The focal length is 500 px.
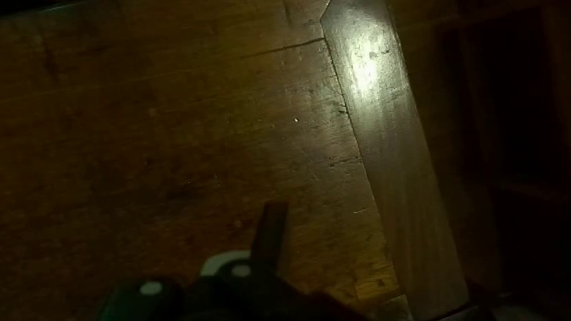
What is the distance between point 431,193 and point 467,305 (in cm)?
10.6

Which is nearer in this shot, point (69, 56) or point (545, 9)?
point (69, 56)

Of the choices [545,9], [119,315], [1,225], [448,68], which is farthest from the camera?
[448,68]

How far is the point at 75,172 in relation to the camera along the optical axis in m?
0.393

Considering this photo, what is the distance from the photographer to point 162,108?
1.321ft

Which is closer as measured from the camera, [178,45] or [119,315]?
[119,315]

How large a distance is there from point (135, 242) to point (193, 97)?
4.74 inches

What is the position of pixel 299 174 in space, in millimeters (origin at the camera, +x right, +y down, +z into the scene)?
(12, 11, 417)

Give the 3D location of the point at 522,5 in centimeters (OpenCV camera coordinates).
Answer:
(44.8, -29.4, 91.6)

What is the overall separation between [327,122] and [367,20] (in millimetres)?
95

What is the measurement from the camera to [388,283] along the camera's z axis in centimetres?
42.7

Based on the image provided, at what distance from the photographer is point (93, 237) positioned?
0.394 meters

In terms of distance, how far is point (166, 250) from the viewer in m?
0.401

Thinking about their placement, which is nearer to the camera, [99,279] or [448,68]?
[99,279]

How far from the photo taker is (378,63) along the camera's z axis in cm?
43.1

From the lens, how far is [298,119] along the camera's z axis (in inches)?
16.46

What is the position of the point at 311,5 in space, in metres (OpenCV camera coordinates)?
(0.022, -0.130, 0.422)

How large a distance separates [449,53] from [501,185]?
1.205ft

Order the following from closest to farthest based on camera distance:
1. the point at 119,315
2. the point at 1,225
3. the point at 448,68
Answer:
the point at 119,315, the point at 1,225, the point at 448,68

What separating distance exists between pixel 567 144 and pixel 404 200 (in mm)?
624

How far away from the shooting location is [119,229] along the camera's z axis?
39.6 cm

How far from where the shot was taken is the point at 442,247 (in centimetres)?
43.5

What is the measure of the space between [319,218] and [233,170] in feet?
0.268
